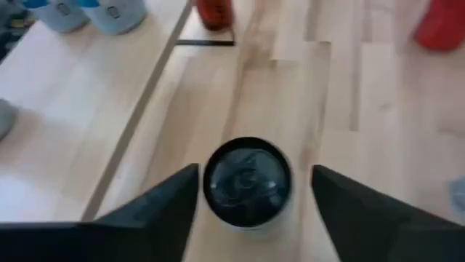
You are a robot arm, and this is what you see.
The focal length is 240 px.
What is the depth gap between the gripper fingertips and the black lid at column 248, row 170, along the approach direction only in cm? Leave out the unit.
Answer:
2.9
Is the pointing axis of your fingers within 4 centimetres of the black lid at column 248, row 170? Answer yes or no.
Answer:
Yes
